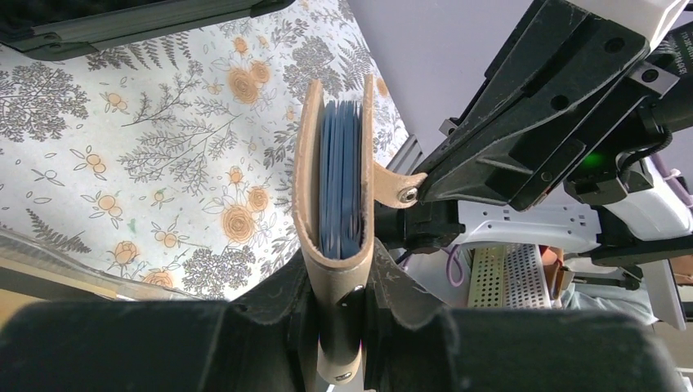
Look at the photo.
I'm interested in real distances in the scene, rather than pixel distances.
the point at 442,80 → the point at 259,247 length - 52 centimeters.
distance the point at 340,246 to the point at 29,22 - 27 centimeters.
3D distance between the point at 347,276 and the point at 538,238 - 47 centimeters.
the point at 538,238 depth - 47 centimeters.
